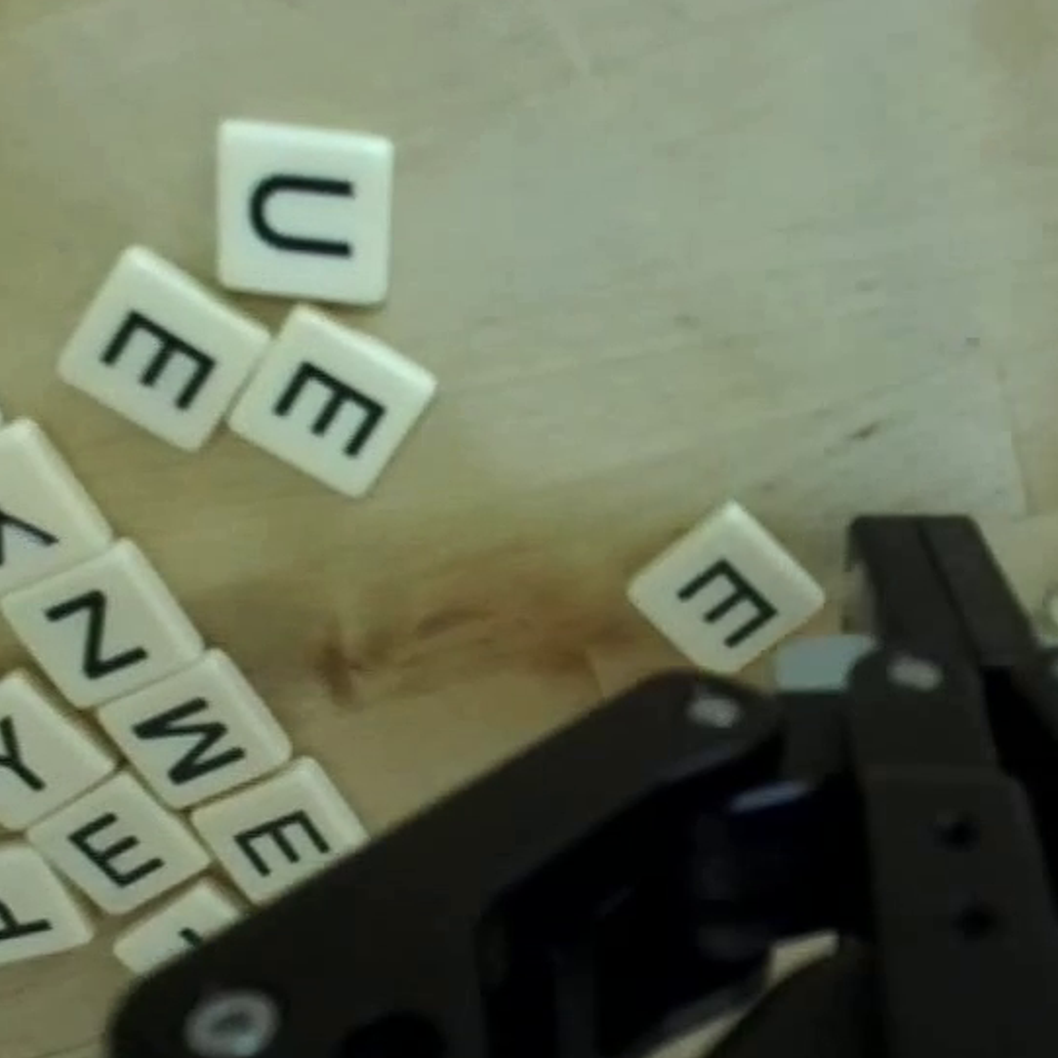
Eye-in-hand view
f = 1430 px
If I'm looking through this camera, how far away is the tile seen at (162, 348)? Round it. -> about 0.16 metres
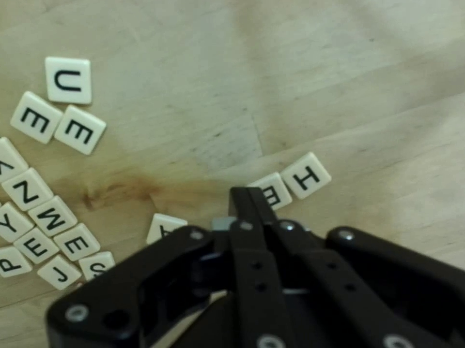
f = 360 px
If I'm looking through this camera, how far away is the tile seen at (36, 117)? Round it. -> about 0.16 metres
